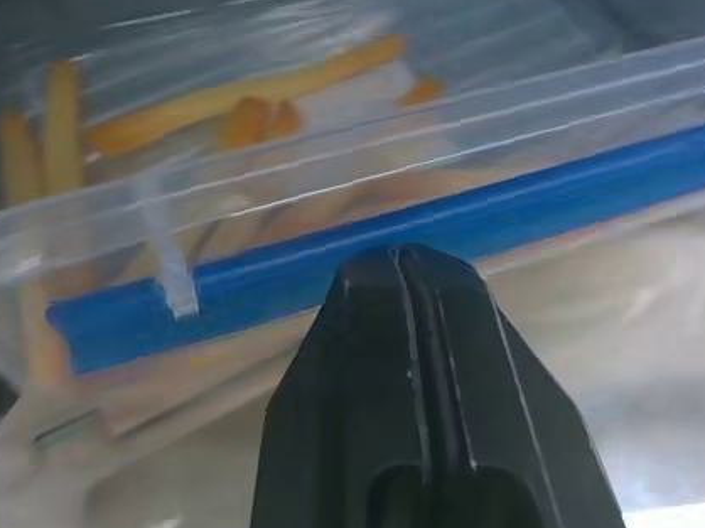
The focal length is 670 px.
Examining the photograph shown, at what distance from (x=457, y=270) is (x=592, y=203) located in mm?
46

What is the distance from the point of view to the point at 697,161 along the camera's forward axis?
12.2 cm

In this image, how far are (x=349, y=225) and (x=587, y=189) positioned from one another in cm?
4.3

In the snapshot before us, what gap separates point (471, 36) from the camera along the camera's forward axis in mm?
241

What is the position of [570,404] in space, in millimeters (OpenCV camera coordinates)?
(22, 14, 67)

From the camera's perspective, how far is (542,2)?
0.254 metres

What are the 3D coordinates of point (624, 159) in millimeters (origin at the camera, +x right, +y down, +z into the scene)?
(48, -18, 116)

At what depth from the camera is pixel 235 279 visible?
0.100m

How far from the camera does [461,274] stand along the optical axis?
0.273ft

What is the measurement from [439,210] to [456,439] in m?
0.053

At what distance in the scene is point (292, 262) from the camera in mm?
102

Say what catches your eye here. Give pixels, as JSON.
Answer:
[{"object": "food container", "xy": [370, 140]}]

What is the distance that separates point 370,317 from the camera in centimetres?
7.4

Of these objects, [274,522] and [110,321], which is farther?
[110,321]

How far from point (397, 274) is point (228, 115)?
137 millimetres

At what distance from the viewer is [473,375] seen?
2.59 inches

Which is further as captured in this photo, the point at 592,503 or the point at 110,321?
the point at 110,321
